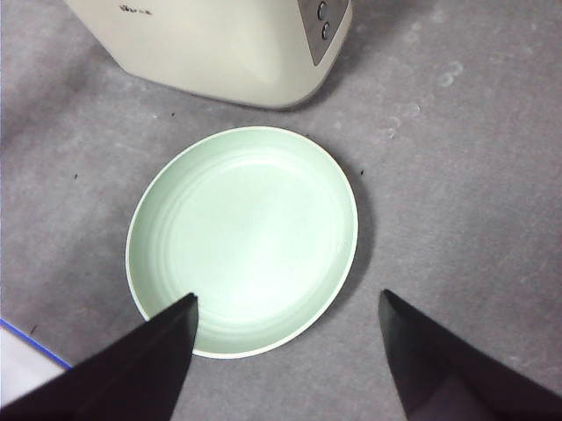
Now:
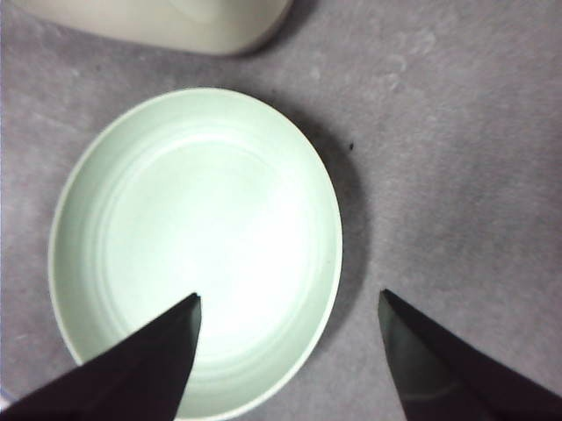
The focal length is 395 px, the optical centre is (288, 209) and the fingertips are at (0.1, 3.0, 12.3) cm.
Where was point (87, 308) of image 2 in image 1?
[151, 280]
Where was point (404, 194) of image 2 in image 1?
[399, 204]
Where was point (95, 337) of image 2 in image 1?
[155, 302]
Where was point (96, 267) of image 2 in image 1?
[159, 253]
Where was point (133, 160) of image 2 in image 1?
[198, 176]
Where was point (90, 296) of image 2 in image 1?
[153, 272]
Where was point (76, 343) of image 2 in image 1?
[143, 303]
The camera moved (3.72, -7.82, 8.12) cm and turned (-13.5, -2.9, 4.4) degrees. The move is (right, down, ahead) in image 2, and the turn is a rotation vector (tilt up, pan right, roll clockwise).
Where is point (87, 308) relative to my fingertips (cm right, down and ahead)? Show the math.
In image 1: (151, 280)
Lens distortion: small
With the camera's turn undone = (151, 280) rotated by (13.5, 2.9, -4.4) degrees = (177, 195)
Parallax in y = 195 − 308 = -113 px
Pixels from centre = 195 − 209 = -14 px
Depth = (focal length × move down − pixels from centre × move ahead) ÷ parallax = (395 × (-7.82) − (-14) × 8.12) ÷ (-113) = (-3088.9 − (-113.68)) ÷ (-113) = -2975.22 ÷ (-113) = 26.3 cm
Right of the camera = (x − centre x) × depth ÷ focal length = (87 − 288) × 26.3 ÷ 395 = -13.4 cm
Down from the camera = (y − centre y) × depth ÷ focal length = (308 − 209) × 26.3 ÷ 395 = 6.6 cm
From the fingertips = (right, down, depth) − fingertips = (-13.4, 6.6, 26.3) − (0.1, 3.0, 12.3) = (-13.5, 3.6, 14.0) cm
Would the fingertips close on that exact spot? no
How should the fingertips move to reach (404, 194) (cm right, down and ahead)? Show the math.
In image 1: (399, 204)
Lens distortion: small
With the camera's turn undone = (399, 204) rotated by (13.5, 2.9, -4.4) degrees = (421, 98)
Parallax in y = 98 − 194 = -96 px
Pixels from centre = 98 − 209 = -111 px
Depth = (focal length × move down − pixels from centre × move ahead) ÷ parallax = (395 × (-7.82) − (-111) × 8.12) ÷ (-96) = (-3088.9 − (-901.32)) ÷ (-96) = -2187.58 ÷ (-96) = 22.8 cm
Right of the camera = (x − centre x) × depth ÷ focal length = (404 − 288) × 22.8 ÷ 395 = 6.7 cm
Down from the camera = (y − centre y) × depth ÷ focal length = (194 − 209) × 22.8 ÷ 395 = -0.9 cm
From the fingertips = (right, down, depth) − fingertips = (6.7, -0.9, 22.8) − (0.1, 3.0, 12.3) = (6.6, -3.9, 10.5) cm
Would the fingertips close on that exact spot? no
